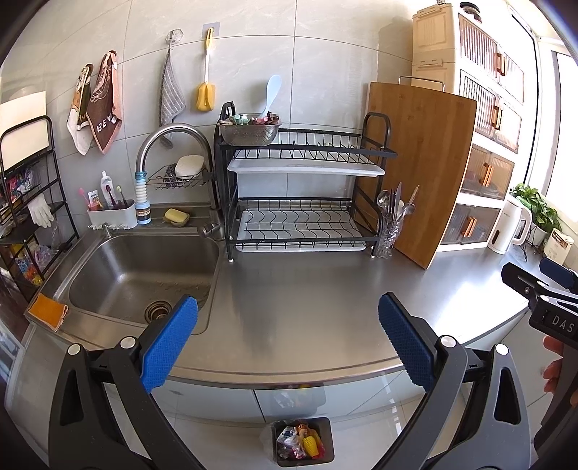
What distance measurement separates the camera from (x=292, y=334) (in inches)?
16.07

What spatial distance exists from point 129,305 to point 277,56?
39.59 inches

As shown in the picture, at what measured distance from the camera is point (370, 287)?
1.721 feet

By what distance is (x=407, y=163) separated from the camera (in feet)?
1.786

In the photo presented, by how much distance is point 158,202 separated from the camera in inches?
29.52

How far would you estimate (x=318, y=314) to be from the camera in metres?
0.455

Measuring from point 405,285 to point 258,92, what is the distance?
69.8 cm

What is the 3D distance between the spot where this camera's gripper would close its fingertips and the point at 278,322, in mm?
338

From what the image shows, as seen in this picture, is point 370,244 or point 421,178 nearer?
point 421,178

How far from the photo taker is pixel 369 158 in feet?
2.051

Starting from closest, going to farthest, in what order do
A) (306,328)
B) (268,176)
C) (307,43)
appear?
(306,328) < (307,43) < (268,176)

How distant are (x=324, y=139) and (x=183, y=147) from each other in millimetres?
467

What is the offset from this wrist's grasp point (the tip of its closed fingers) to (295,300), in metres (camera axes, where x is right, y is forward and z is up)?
(0.013, 0.356, -0.118)

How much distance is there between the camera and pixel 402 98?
1.577ft

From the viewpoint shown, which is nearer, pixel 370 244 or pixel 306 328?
pixel 306 328

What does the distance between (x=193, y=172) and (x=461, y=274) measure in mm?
870

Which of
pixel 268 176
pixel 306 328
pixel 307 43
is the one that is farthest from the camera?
pixel 268 176

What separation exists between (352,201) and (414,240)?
0.259 m

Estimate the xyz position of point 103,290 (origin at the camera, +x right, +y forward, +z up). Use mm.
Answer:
(-716, 609, -223)

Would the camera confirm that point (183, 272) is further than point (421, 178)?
Yes

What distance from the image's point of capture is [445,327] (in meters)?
0.401

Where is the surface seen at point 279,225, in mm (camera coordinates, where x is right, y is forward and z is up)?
(-32, 682, 24)

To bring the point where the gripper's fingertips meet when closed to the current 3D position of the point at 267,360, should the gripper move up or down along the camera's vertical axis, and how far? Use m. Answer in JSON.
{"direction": "down", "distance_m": 0.199}

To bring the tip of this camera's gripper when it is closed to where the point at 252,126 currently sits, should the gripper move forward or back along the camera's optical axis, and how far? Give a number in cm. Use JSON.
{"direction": "forward", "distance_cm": 22.1}

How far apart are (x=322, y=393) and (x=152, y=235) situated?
735 millimetres

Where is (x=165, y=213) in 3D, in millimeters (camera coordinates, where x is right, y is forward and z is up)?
(-476, 757, 74)

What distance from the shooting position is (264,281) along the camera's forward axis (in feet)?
1.744
